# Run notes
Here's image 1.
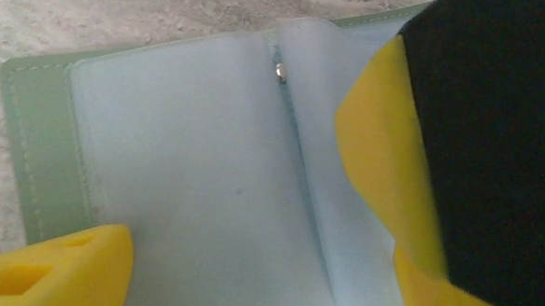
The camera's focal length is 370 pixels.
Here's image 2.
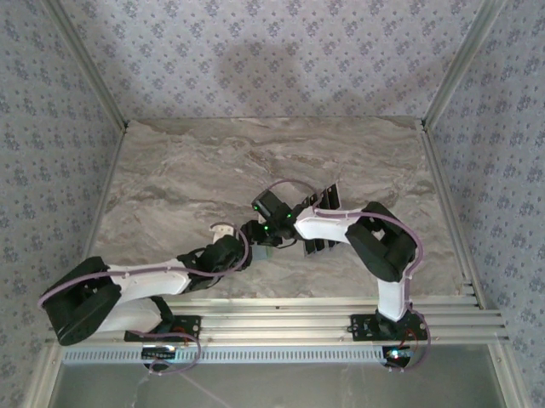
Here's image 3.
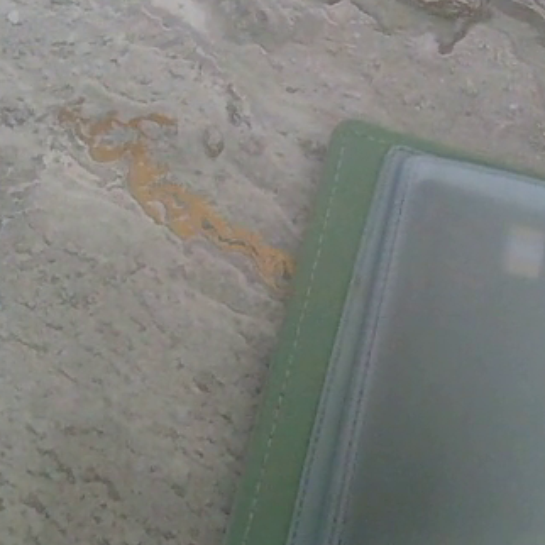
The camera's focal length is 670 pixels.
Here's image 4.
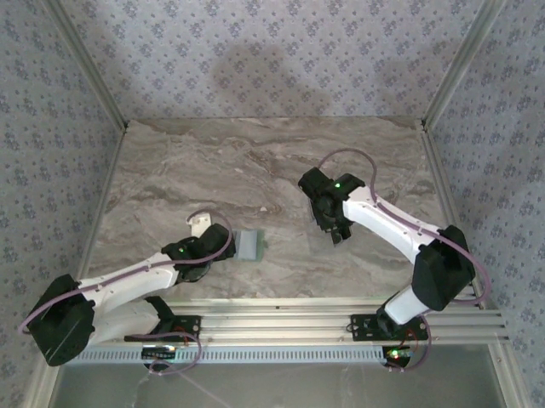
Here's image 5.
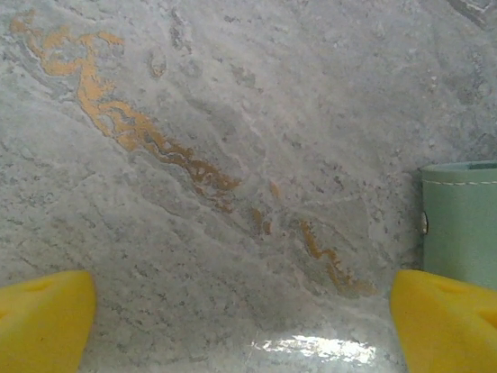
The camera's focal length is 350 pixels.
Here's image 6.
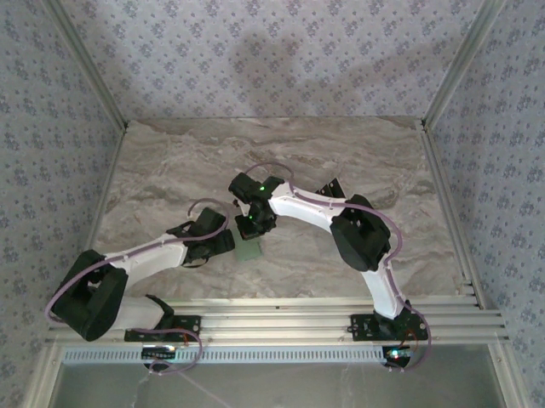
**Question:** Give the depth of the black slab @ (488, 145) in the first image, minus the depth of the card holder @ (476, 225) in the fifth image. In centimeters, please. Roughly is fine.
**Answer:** -5cm

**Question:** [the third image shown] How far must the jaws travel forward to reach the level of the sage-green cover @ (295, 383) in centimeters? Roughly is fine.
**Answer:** 5cm

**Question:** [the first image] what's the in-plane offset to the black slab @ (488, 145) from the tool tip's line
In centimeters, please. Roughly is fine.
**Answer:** right by 3cm / up by 5cm

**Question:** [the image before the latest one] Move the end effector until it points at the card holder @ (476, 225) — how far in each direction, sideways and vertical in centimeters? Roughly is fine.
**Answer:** right by 6cm / up by 2cm

